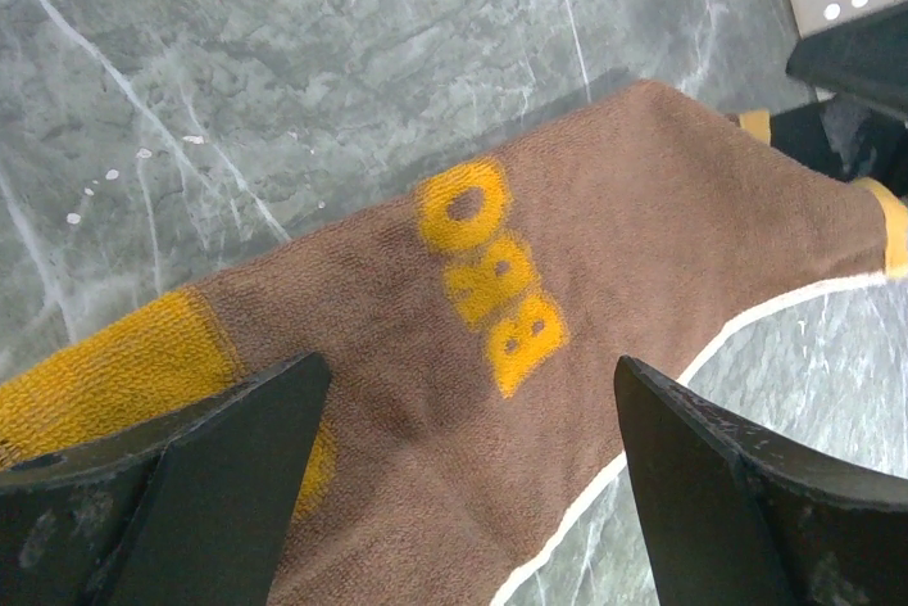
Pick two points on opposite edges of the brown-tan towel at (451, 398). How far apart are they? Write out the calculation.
Actual size ≈ 12.3 cm
Opposite edges: (367, 209), (525, 562)
Size in the image = √((525 - 367)² + (562 - 209)²) = 387 px
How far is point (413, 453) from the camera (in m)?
0.162
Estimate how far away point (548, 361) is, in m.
0.196
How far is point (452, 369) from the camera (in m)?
0.172
